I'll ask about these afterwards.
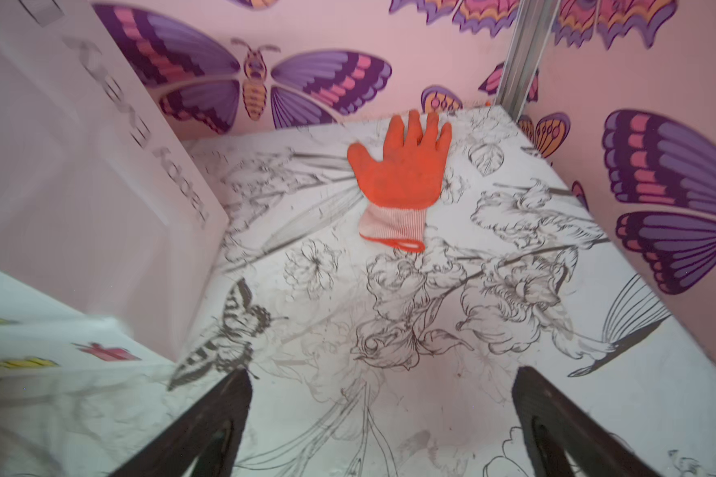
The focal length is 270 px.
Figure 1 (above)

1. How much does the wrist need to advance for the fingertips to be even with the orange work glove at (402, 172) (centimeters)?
25.9
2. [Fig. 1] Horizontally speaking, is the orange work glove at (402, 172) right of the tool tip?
Yes.
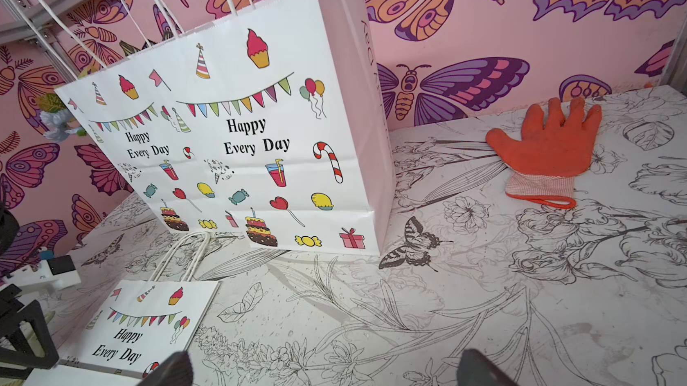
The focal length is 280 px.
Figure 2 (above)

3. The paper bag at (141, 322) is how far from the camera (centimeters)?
39.2
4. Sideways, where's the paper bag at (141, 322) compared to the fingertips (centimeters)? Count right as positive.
-26.1
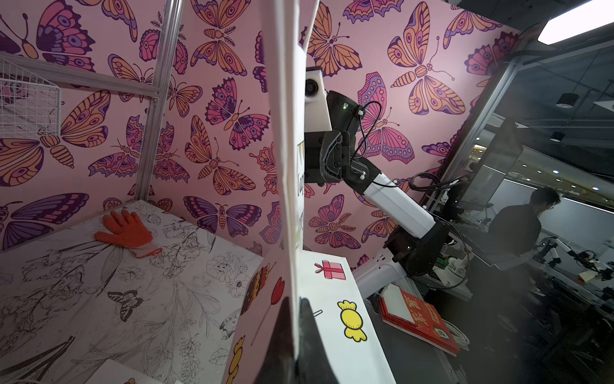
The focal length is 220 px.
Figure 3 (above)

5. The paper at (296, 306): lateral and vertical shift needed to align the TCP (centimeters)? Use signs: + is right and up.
[0.0, 1.4]
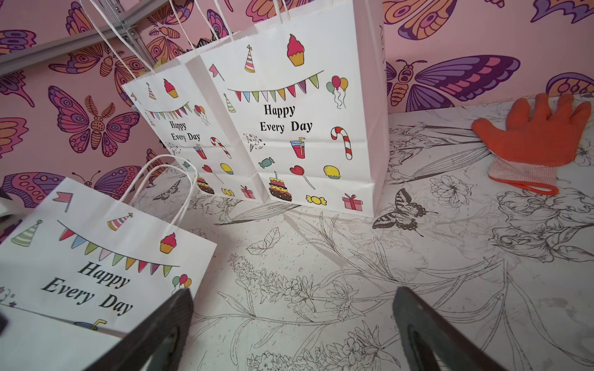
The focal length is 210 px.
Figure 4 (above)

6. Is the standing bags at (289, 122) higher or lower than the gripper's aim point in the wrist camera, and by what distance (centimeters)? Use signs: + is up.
3.0
